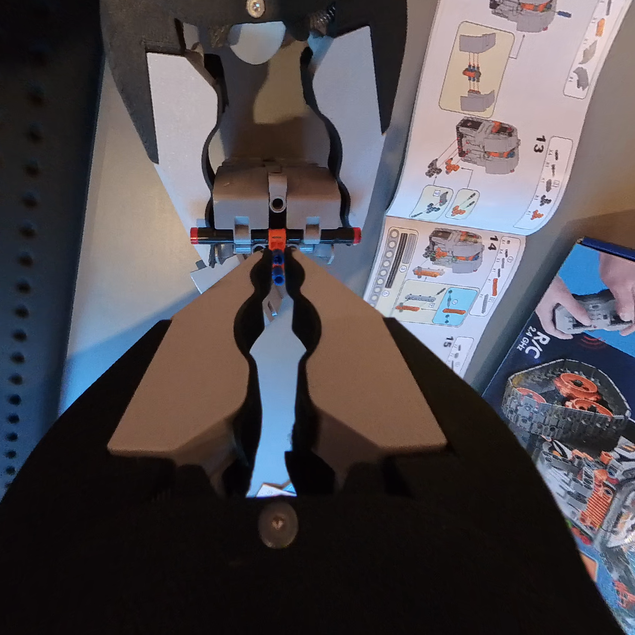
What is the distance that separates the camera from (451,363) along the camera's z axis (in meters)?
0.356

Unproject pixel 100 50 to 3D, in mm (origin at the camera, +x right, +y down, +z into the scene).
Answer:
(-132, -162, 181)

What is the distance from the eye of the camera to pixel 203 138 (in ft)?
0.427

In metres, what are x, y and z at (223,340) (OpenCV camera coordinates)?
(-0.025, 0.005, 0.088)

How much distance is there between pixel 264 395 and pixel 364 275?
0.491 ft

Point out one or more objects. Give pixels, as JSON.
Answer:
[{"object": "pin", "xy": [277, 269]}]

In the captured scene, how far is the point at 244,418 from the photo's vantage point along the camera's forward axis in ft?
0.235

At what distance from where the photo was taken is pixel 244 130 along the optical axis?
224mm

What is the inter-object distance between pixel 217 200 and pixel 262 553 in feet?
0.418

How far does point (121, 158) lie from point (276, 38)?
14.8 centimetres

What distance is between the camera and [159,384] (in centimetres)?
7.5

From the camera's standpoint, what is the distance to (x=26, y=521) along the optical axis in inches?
2.08

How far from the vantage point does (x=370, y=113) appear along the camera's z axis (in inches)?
5.42

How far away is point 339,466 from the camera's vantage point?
0.249ft

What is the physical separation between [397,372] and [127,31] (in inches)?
5.41
